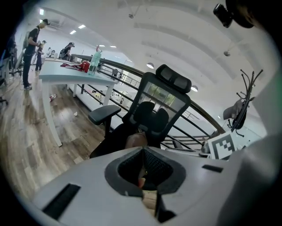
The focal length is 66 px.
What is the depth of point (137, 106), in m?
0.588
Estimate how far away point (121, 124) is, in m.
0.621
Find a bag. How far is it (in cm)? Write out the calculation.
Location: (136, 140)
Edge pixels: (126, 141), (146, 139)
Size in the image = √((146 - 126)² + (141 - 139)²) = 20 px
True size ≈ 14.1 cm
Depth = focal length · true size / size in the image = 66 · 14.1 / 20 = 46.5 cm
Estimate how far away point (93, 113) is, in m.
0.266
